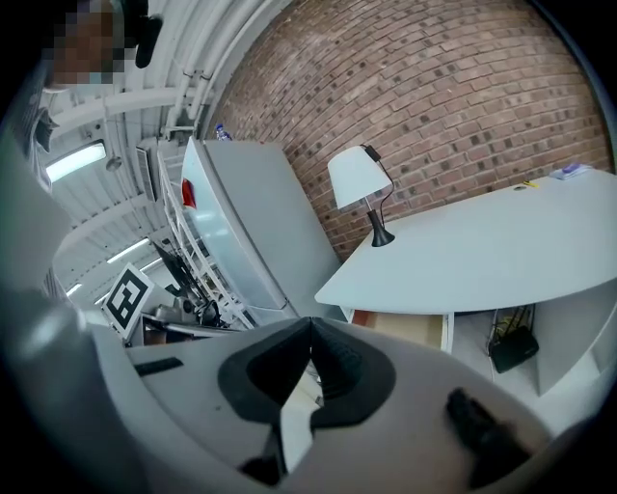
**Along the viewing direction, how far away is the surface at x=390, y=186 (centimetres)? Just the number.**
69.5

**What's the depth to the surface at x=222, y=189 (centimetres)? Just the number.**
53.5

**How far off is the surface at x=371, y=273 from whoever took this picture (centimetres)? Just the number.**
41.0

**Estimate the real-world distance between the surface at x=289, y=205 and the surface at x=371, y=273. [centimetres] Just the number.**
58.5

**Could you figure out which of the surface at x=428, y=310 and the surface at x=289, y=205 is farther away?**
surface at x=289, y=205

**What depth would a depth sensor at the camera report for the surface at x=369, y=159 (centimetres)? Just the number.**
43.8

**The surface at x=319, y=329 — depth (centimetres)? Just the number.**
9.6

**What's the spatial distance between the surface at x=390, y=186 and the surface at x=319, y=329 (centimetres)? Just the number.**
81.7

